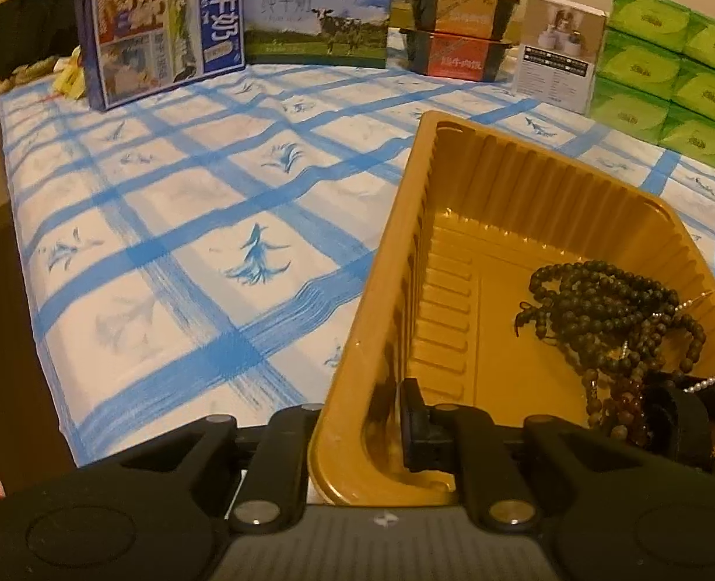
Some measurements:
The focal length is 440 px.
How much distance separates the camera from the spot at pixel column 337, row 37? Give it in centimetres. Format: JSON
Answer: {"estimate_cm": 67.5}
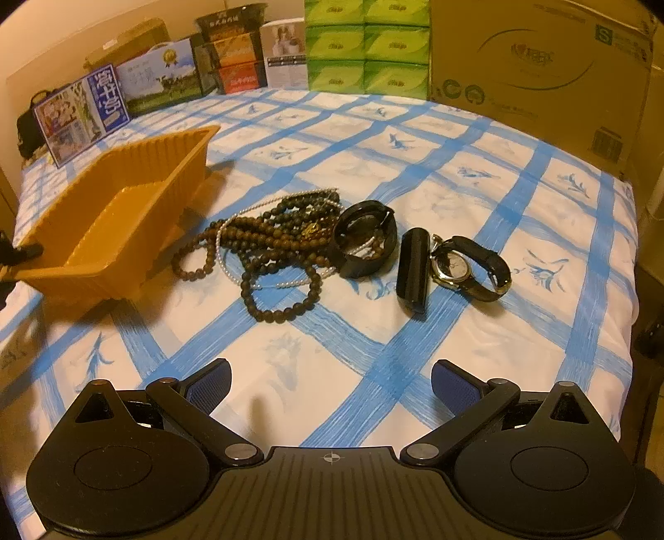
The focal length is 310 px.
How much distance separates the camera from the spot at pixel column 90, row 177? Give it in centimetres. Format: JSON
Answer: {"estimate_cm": 32.1}
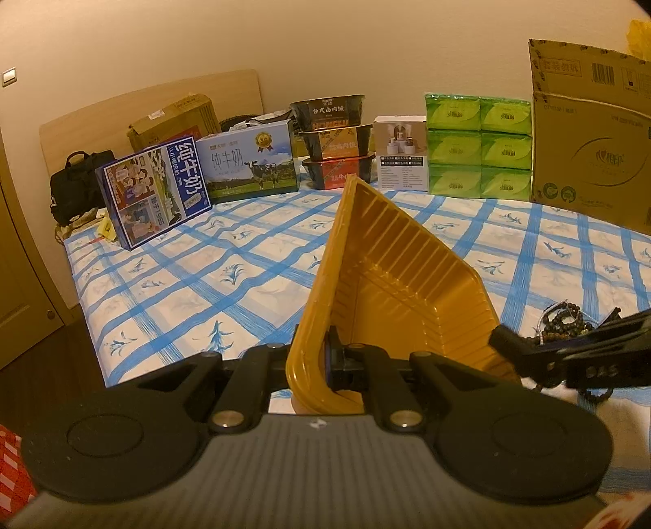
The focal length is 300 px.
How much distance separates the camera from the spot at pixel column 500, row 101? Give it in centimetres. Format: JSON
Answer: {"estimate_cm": 52.8}
